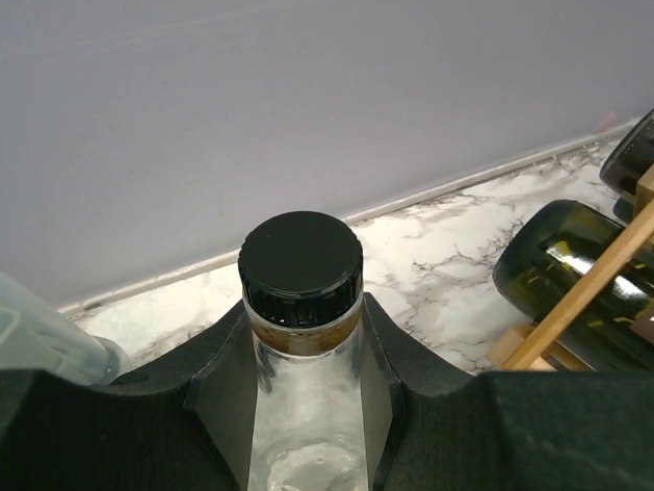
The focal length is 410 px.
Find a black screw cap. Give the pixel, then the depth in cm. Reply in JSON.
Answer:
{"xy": [302, 264], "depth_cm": 9.3}

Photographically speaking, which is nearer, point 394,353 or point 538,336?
point 394,353

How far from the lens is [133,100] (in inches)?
12.32

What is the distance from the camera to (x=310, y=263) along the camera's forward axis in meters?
0.093

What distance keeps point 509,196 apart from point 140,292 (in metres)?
0.449

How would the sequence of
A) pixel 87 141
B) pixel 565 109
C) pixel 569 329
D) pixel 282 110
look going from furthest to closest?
pixel 565 109 > pixel 282 110 > pixel 87 141 > pixel 569 329

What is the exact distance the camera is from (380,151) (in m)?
0.454

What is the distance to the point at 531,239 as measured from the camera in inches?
9.01

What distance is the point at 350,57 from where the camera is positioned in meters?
0.359

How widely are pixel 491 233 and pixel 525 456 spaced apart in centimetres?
47.3

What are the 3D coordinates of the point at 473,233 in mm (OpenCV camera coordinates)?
(170, -14, 470)

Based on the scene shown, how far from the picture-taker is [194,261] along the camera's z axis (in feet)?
1.495

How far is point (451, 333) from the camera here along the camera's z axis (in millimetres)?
387

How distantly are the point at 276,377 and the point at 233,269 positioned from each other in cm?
33.5

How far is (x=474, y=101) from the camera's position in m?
0.456

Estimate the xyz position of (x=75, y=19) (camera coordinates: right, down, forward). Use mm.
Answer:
(-162, -146, 263)

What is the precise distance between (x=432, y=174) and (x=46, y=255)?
0.430m

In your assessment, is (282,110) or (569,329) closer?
(569,329)
